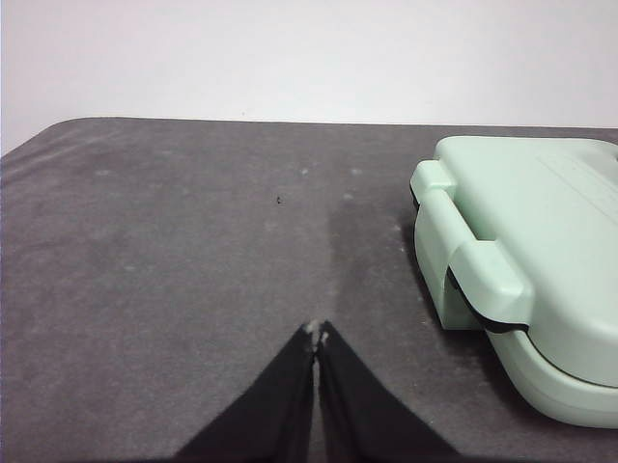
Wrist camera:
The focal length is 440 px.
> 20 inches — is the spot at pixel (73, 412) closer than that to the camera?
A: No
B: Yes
B: Yes
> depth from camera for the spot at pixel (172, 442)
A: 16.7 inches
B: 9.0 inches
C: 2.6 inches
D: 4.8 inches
B: 9.0 inches
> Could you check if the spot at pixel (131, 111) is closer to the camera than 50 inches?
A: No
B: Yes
B: Yes
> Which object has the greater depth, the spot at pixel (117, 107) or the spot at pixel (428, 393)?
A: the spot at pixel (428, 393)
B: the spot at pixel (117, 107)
B: the spot at pixel (117, 107)
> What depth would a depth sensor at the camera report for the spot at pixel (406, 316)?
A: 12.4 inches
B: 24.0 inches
A: 12.4 inches
